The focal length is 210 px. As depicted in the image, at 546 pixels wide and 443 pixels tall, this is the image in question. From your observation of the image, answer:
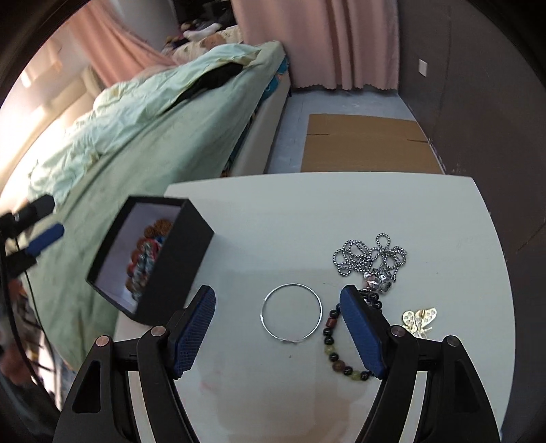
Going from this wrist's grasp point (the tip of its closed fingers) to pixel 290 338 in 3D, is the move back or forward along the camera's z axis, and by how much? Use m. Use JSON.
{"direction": "forward", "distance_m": 0.022}

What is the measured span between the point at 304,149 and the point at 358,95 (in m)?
0.776

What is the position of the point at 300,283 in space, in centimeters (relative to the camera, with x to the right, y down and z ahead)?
(2.1, 4.1, 17.4)

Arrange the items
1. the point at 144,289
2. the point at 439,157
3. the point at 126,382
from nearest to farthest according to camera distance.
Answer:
the point at 126,382
the point at 144,289
the point at 439,157

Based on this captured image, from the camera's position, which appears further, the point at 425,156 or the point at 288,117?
the point at 288,117

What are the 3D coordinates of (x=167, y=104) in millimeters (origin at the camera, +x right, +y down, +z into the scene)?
(-341, -409, 501)

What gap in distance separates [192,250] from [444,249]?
23.9 cm

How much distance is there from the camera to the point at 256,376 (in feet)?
0.457

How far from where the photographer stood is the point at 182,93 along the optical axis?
0.501 m

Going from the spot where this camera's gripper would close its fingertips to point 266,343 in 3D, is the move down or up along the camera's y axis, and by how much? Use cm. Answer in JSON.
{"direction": "down", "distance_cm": 5.1}

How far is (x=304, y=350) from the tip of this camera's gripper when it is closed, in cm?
5.9

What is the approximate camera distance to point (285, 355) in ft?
0.476

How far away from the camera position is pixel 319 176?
0.230 meters

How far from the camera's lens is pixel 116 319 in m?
0.194

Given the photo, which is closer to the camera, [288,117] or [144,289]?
[144,289]

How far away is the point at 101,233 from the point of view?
0.900ft

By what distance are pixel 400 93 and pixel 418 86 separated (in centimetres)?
35.5

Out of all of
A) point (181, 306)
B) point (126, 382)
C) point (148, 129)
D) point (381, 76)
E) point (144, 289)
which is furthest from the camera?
point (381, 76)

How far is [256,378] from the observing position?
13.8cm

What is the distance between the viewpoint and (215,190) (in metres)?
0.254

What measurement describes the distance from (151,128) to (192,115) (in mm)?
144

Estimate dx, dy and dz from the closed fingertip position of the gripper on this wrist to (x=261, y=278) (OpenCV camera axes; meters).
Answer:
(-0.014, 0.002, 0.054)

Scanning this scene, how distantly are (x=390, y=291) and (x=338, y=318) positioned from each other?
0.163 feet

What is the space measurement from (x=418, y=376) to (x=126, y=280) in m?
0.309

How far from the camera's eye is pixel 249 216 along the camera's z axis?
221mm

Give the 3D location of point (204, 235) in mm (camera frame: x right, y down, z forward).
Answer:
(-71, 1, 201)
